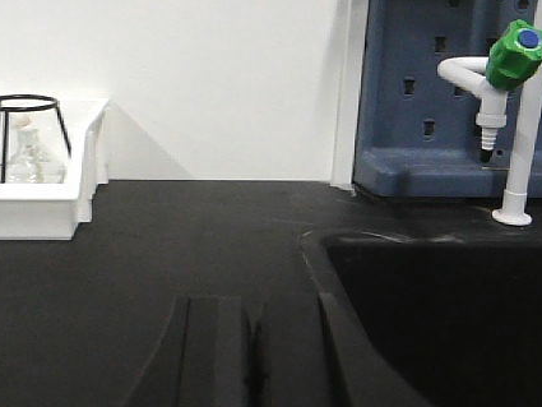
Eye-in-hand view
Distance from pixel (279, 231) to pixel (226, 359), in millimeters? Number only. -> 625
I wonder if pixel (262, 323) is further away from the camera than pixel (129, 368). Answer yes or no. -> no
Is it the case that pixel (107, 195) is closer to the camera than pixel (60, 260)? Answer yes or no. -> no
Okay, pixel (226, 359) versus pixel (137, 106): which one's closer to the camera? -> pixel (226, 359)
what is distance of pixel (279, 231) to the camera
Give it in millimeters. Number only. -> 722
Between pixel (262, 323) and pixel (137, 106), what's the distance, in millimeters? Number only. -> 775
